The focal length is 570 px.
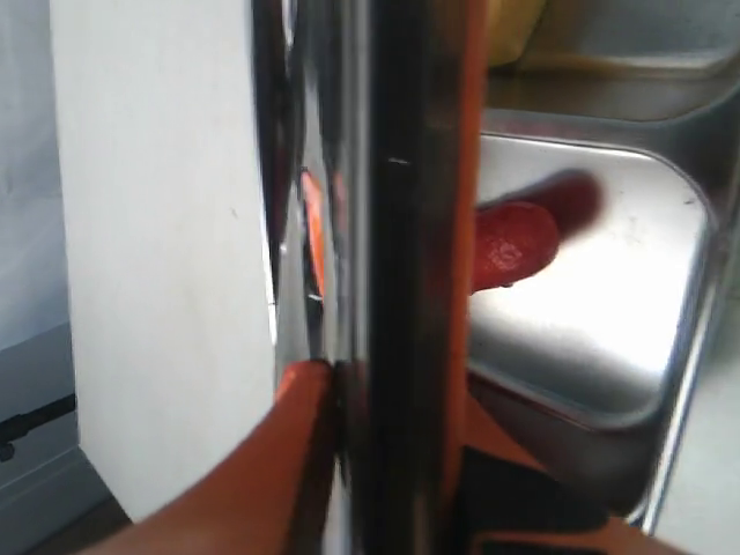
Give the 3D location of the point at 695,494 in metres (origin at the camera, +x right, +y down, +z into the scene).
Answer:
(0.111, 0.082, 0.195)

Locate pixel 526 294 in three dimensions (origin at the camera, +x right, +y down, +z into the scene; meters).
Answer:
(0.059, 0.016, 0.214)

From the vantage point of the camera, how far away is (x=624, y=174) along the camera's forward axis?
0.582ft

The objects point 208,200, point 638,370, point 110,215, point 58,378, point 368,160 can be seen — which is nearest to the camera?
point 368,160

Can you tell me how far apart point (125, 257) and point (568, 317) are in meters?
0.352

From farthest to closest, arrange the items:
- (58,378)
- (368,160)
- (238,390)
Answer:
(58,378) → (238,390) → (368,160)

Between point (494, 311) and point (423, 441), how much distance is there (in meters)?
0.160

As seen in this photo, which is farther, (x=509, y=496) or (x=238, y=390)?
(x=238, y=390)

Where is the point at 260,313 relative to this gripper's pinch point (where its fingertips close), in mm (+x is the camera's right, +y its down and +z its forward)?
(-66, 5, 220)

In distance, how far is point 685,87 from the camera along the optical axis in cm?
15.4

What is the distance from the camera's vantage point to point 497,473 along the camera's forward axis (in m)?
0.076

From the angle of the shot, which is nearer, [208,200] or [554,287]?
[554,287]

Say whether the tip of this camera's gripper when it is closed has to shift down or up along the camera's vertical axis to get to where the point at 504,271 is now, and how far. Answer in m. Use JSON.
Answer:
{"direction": "up", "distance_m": 0.026}

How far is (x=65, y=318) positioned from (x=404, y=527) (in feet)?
2.341

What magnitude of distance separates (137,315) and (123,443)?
201 mm

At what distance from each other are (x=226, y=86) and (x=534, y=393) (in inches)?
8.24

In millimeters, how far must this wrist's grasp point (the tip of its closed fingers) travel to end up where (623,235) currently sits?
109

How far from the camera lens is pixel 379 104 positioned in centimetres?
6.3

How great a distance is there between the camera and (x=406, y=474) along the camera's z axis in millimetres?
72

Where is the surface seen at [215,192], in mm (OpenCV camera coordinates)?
(-88, -34, 331)

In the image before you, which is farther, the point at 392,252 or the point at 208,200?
the point at 208,200

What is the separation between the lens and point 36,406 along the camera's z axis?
28.72 inches

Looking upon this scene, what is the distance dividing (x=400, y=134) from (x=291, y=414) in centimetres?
5.1

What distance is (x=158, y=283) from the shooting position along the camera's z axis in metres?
0.418

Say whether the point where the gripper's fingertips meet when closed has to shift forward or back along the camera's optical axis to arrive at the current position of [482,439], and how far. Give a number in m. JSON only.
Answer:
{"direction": "back", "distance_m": 0.035}

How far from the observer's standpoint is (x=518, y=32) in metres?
0.167

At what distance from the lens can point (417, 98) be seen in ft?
0.202
